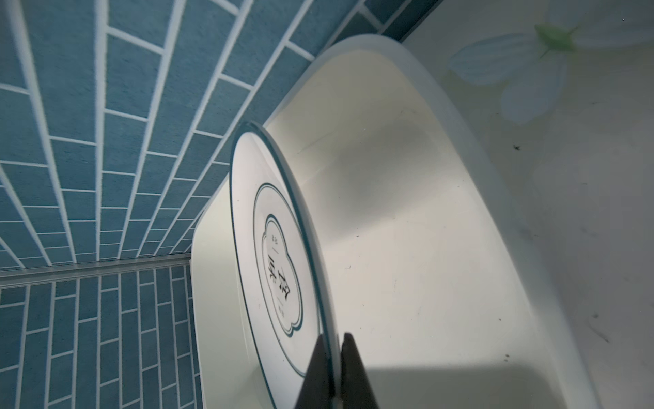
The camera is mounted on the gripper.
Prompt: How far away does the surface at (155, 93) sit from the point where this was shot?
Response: The depth is 235 mm.

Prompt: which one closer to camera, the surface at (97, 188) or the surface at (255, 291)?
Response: The surface at (255, 291) is closest.

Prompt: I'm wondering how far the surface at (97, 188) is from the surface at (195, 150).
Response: Roughly 166 mm in a straight line.

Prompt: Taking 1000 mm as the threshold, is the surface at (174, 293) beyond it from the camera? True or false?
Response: False.

